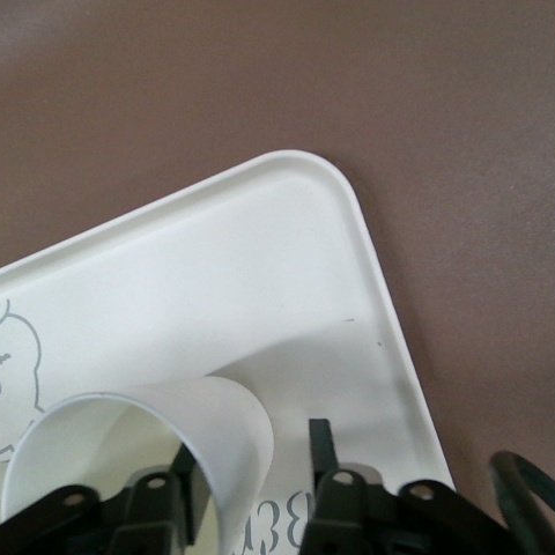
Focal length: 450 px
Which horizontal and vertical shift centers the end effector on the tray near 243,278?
left 0.010 m / up 0.054 m
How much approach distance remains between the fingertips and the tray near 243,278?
about 0.056 m
